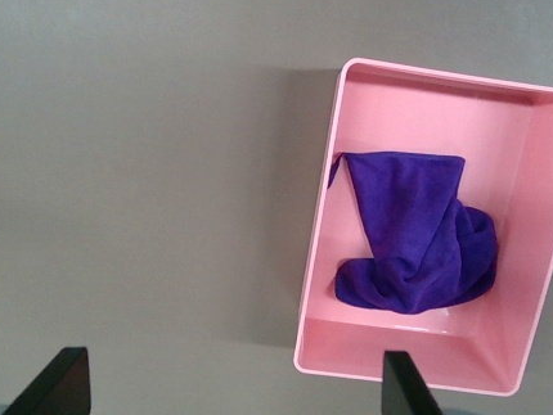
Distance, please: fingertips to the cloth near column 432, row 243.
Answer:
~43.2 centimeters
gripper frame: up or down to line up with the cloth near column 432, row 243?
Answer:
down
